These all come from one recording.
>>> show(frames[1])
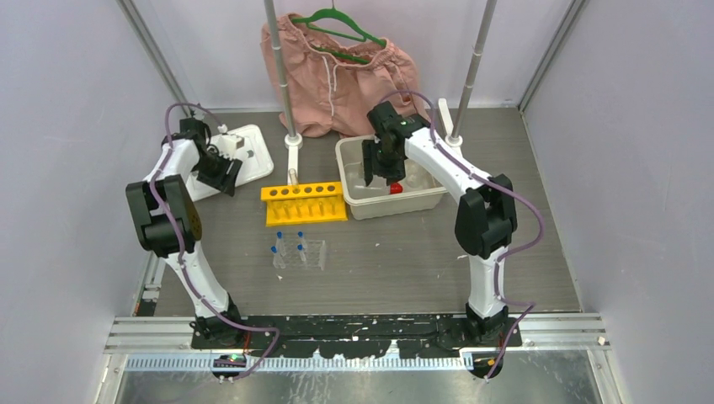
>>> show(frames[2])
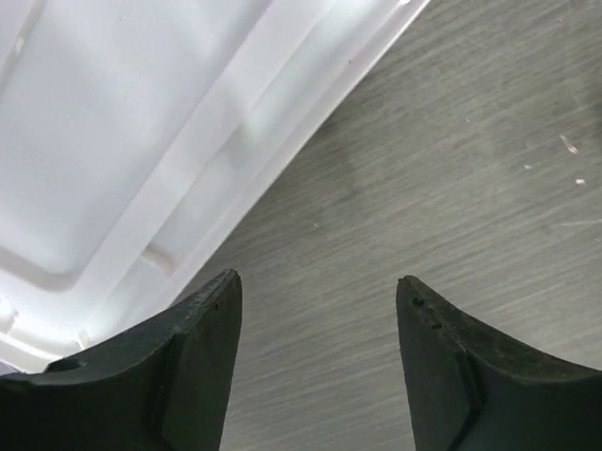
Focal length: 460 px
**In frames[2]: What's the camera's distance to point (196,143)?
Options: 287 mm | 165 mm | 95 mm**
165 mm

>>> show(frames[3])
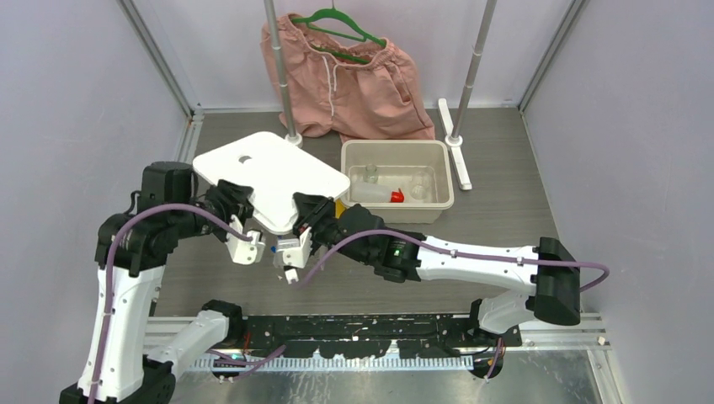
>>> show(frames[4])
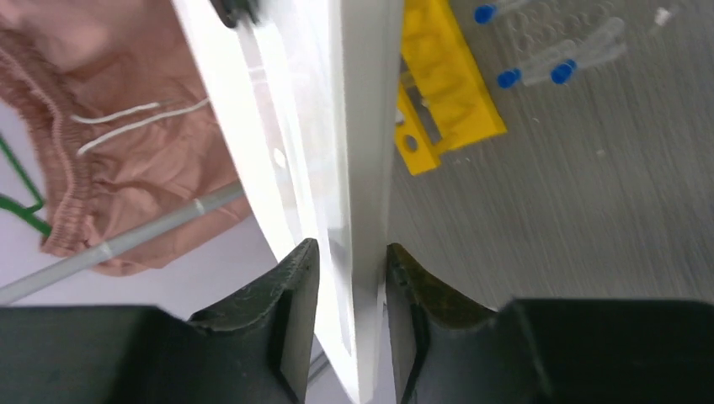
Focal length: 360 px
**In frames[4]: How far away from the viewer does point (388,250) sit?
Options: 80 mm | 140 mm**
140 mm

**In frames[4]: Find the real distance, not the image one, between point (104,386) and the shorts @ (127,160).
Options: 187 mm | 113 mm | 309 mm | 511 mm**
511 mm

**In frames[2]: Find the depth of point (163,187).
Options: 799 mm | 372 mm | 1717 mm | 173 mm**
173 mm

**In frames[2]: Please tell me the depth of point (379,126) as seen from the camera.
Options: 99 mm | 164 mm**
164 mm

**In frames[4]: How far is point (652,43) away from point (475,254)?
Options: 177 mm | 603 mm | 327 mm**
327 mm

